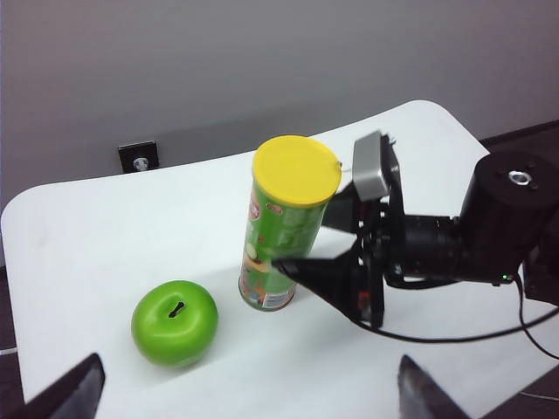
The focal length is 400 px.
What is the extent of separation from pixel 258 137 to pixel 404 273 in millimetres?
876

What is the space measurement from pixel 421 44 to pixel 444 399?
1.208 m

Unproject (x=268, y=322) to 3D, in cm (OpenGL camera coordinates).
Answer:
(-2.1, -12.6, -44.7)

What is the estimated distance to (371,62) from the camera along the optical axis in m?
1.092

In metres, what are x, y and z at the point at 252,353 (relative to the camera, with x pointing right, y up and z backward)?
(-0.036, -0.152, -0.424)

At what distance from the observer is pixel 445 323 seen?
1.571 feet

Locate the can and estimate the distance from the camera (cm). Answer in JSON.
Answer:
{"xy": [281, 218], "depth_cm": 30.4}

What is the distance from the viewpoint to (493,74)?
4.606ft

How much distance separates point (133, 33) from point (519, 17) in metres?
1.132

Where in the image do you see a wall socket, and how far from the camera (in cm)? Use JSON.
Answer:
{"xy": [139, 157], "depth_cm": 100.3}

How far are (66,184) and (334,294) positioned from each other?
396mm

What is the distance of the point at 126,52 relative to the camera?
78.0 centimetres

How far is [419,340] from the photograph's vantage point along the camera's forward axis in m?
0.458

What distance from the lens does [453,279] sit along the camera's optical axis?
0.328 m

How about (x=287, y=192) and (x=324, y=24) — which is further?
(x=324, y=24)

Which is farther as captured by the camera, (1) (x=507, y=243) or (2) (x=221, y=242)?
(2) (x=221, y=242)

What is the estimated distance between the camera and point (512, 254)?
299 mm

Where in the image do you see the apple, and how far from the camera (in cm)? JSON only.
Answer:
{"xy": [175, 320], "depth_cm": 36.7}

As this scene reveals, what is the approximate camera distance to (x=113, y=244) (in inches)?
18.81

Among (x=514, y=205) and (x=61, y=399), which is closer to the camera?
(x=61, y=399)
